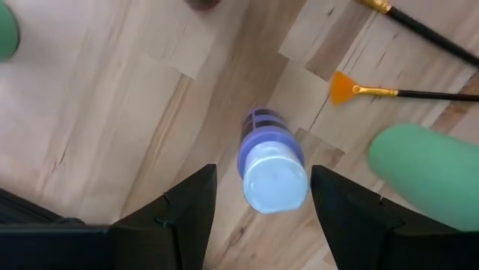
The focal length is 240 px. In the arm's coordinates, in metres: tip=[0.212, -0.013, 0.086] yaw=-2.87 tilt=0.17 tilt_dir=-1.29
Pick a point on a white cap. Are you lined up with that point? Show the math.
White cap: pixel (275, 174)
Where the gripper would land: (263, 179)
Gap right in the image ≈ 0.004 m
Gap up in the image ≈ 0.006 m
Image right, in the arm's axes = (cos(yaw), sin(yaw)) = (cos(-2.87), sin(-2.87)) = (-0.963, -0.268)
Image up, in the arm's axes = (-sin(yaw), cos(yaw)) = (0.268, -0.963)
Move = gap right × image right + gap up × image up = 0.004 × (-0.963, -0.268) + 0.006 × (0.268, -0.963) = (-0.002, -0.007) m
Target = tip + move = (0.212, -0.013) + (-0.002, -0.007) = (0.210, -0.020) m
Length of the move = √((-0.002)² + (-0.007)²) = 0.007 m
Lined up (within 0.02 m)? 0.007 < 0.02, so yes
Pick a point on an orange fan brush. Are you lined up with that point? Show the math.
Orange fan brush: pixel (359, 90)
Where the gripper would land: (263, 179)
Gap right in the image ≈ 0.079 m
Gap up in the image ≈ 0.040 m
Image right, in the arm's axes = (cos(yaw), sin(yaw)) = (cos(-2.87), sin(-2.87)) = (-0.963, -0.268)
Image up, in the arm's axes = (-sin(yaw), cos(yaw)) = (0.268, -0.963)
Move = gap right × image right + gap up × image up = 0.079 × (-0.963, -0.268) + 0.040 × (0.268, -0.963) = (-0.065, -0.060) m
Target = tip + move = (0.212, -0.013) + (-0.065, -0.060) = (0.147, -0.073) m
Length of the move = √((-0.065)² + (-0.060)²) = 0.088 m
Lined up (within 0.02 m)? 0.088 ≥ 0.02, so no
